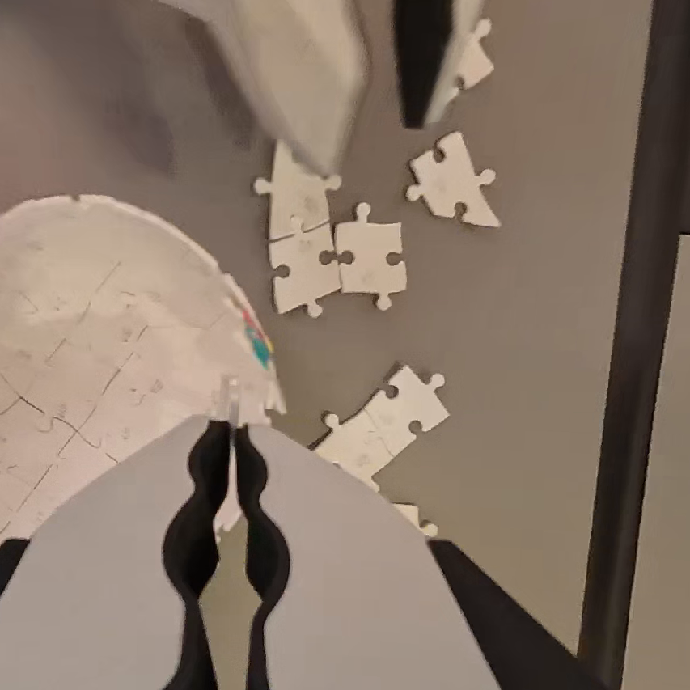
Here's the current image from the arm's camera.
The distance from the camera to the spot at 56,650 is 6.6 cm.
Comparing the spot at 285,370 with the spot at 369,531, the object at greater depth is the spot at 285,370.
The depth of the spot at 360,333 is 28.1 cm.
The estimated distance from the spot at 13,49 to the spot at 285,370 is 15.6 cm.
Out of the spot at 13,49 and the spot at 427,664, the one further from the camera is the spot at 13,49.
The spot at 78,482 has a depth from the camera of 23.3 cm.
